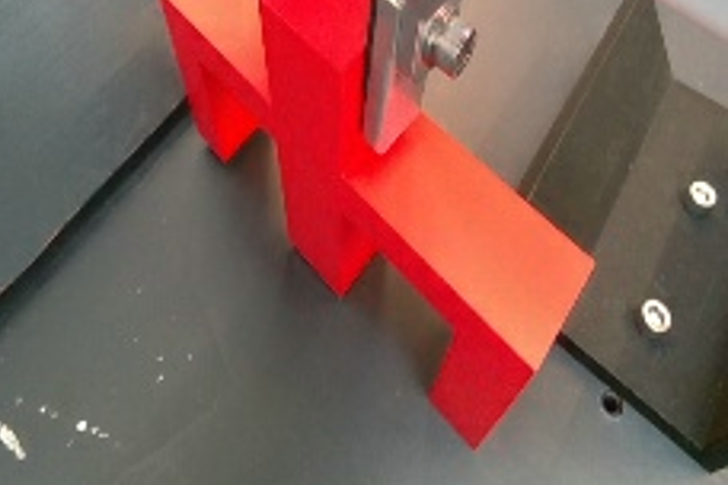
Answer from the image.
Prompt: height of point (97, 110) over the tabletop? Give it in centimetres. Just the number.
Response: 2.4

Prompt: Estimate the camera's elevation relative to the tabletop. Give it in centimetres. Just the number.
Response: 18.8

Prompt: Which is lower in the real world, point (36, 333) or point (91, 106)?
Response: point (36, 333)

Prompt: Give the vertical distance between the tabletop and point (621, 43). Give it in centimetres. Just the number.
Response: 3.5

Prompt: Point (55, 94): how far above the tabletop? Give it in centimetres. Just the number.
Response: 3.4

